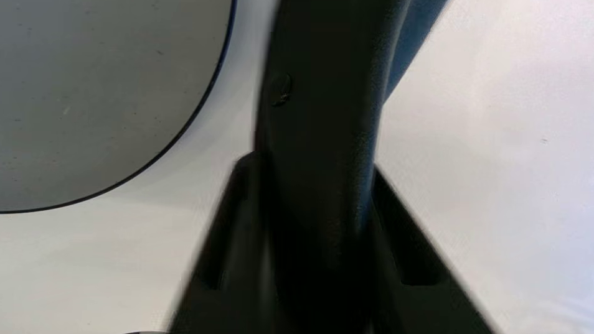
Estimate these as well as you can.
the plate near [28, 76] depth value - 17.7 cm.
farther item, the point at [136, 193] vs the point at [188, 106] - The point at [136, 193].
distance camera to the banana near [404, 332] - Banana not found.
